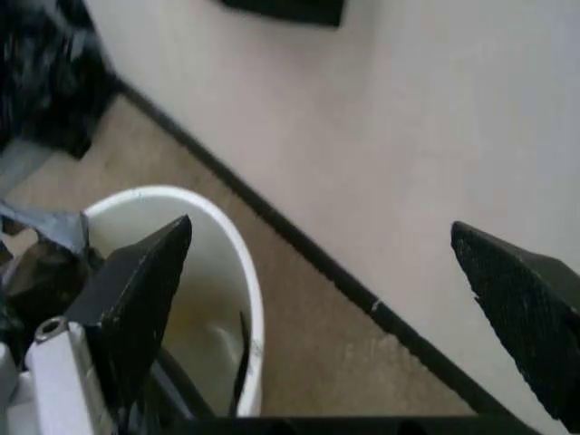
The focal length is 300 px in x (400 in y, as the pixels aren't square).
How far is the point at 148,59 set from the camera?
0.607m

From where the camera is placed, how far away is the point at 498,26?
0.197 m

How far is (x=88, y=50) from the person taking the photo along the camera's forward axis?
0.794 metres

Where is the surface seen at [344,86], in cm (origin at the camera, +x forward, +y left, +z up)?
(31.2, -6.2, 10.6)

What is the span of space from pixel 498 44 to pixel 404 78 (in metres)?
0.073

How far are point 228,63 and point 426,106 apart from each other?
288 mm

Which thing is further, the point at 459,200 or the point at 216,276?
the point at 216,276

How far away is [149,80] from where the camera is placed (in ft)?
2.185

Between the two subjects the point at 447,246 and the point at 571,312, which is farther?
the point at 447,246

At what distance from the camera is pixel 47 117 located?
2.344 feet

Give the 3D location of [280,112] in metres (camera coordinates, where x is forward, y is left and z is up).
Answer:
(0.412, 0.009, 0.112)

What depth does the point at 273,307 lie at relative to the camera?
1.822ft

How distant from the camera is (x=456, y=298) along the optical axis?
1.208ft

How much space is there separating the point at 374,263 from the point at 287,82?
0.781ft

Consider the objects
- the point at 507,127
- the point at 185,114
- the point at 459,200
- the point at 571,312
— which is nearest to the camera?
the point at 571,312

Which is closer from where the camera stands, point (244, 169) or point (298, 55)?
point (298, 55)

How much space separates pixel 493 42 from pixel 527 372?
0.625ft

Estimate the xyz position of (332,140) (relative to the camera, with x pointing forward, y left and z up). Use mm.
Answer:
(369, -57, 74)

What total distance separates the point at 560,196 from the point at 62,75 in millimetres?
973

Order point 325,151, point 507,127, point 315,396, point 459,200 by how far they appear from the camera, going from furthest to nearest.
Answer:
point 315,396 > point 325,151 > point 459,200 > point 507,127

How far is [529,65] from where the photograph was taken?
0.645ft

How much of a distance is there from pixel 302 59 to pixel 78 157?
25.61 inches

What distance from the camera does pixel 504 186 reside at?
9.89 inches
